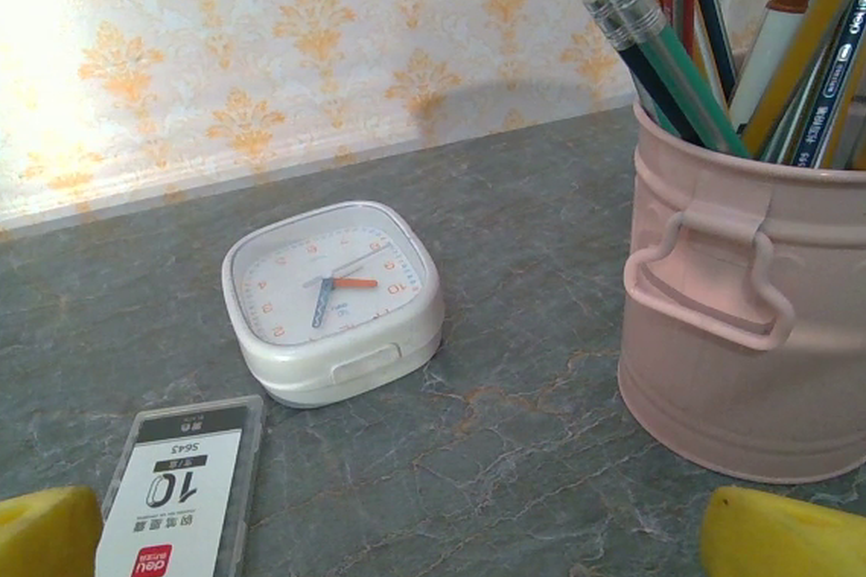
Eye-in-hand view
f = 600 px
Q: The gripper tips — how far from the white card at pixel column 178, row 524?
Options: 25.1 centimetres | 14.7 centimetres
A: 14.7 centimetres
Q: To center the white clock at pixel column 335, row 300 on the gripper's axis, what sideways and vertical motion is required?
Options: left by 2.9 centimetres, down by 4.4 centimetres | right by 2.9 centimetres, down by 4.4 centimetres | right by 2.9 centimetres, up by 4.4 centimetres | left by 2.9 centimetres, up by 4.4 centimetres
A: left by 2.9 centimetres, down by 4.4 centimetres
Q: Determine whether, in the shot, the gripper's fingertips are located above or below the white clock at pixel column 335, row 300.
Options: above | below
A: below
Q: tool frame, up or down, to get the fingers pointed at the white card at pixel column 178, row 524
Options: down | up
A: down
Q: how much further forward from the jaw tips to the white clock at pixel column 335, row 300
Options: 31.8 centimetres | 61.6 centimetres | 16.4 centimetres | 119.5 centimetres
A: 16.4 centimetres
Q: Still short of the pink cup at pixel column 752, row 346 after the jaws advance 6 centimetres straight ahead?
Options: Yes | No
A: Yes
